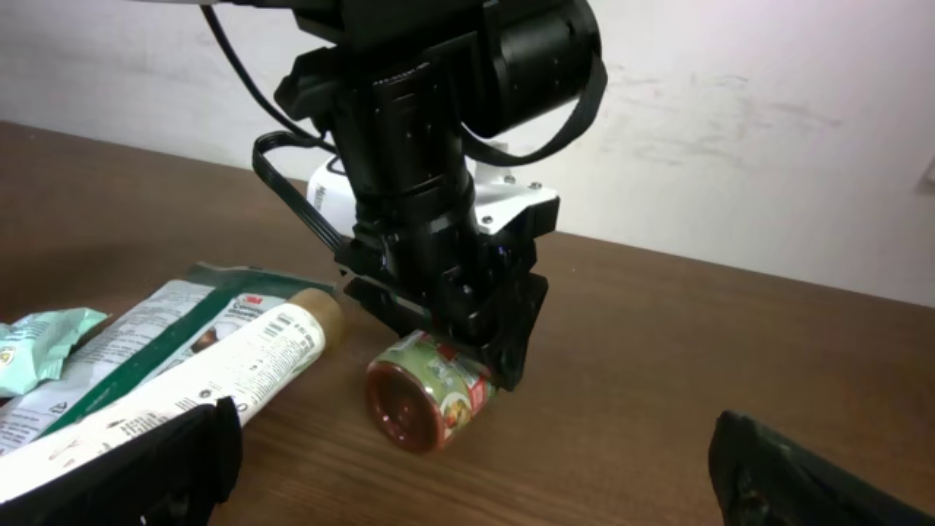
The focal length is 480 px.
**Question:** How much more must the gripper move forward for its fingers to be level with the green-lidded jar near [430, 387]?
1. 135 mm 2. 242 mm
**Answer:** 1

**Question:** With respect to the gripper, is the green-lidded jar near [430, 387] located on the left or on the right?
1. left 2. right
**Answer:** 1

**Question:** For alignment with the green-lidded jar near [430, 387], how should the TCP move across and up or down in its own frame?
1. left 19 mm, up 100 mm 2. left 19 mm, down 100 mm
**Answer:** 2

